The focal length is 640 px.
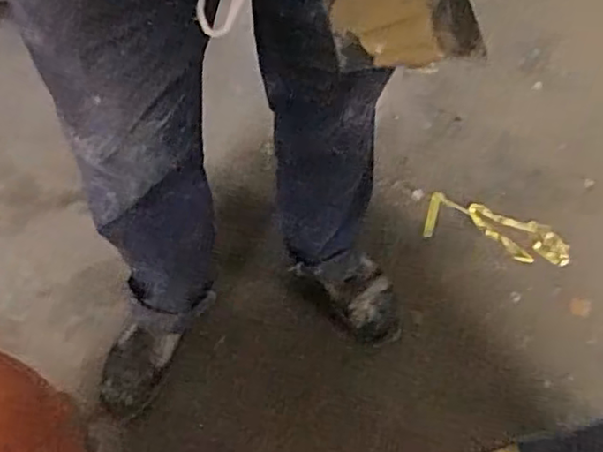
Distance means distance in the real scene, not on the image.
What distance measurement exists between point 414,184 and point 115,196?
616 millimetres

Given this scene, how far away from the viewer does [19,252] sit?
1.126 m

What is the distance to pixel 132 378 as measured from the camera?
3.147ft

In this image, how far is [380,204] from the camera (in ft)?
3.828

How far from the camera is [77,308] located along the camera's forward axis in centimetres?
105.0

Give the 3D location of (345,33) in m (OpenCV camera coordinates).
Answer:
(0.024, -0.103, 0.340)

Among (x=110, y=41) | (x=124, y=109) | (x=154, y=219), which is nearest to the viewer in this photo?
(x=110, y=41)

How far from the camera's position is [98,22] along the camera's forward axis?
1.934ft

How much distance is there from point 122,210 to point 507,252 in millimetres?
671

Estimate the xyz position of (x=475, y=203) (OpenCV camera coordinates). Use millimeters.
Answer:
(313, -42, 1168)

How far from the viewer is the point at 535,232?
112.4 cm

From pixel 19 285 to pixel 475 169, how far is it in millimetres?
844

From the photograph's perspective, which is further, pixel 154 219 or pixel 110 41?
pixel 154 219

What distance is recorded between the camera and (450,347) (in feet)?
3.512

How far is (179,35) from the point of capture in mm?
640

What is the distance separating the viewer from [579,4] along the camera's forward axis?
1857mm

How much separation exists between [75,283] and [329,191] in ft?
1.581

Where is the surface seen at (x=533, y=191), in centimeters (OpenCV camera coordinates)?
(42.8, -6.6, 119.7)

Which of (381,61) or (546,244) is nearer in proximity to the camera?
(381,61)

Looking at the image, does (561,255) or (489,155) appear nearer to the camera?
(561,255)

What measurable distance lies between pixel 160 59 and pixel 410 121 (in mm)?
694

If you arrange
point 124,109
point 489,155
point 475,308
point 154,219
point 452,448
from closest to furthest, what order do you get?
1. point 124,109
2. point 154,219
3. point 452,448
4. point 475,308
5. point 489,155

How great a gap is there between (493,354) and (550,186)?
0.354 meters
